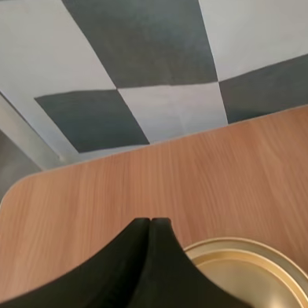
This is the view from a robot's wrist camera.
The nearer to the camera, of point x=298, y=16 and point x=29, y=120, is point x=298, y=16.
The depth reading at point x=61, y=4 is 0.379 m.
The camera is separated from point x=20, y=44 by 0.432 m.
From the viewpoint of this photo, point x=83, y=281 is 0.071 m away.
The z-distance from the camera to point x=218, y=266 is 0.286 m.
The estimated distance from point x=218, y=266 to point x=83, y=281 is 0.241 m.
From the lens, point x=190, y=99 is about 0.459 m away.
